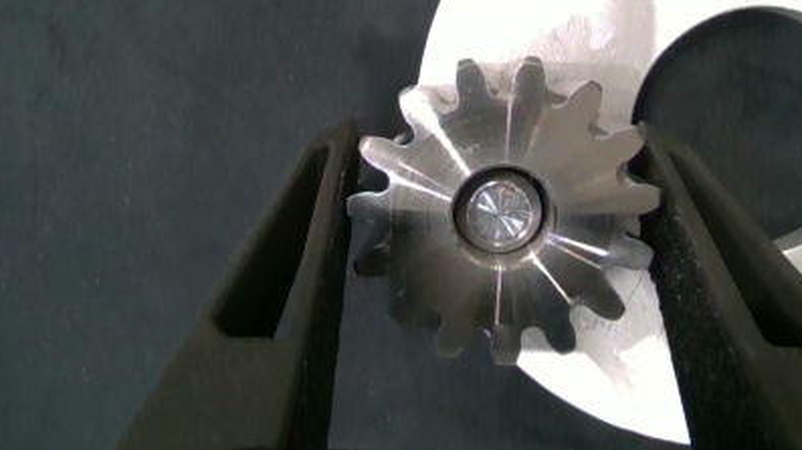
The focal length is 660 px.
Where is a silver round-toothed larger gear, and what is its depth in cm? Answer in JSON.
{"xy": [506, 212], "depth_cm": 10.7}
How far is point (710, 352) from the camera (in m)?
0.09
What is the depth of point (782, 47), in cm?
13.6
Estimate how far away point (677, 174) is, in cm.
10.3
